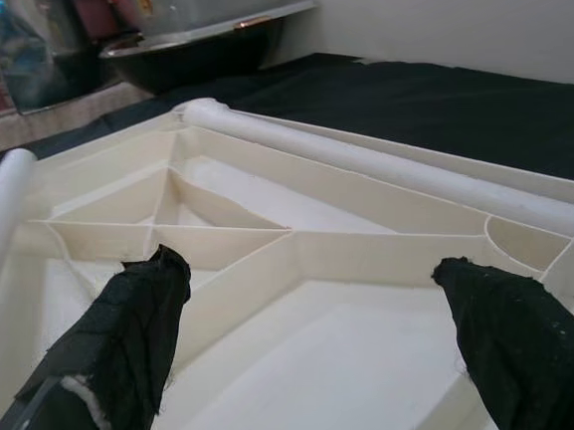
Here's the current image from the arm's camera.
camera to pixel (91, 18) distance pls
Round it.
93 cm
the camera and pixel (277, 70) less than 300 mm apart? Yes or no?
no
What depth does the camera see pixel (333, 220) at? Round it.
27 cm
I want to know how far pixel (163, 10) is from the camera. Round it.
69 cm
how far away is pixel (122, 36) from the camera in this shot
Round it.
96 cm
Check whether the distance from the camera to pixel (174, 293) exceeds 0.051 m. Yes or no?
yes
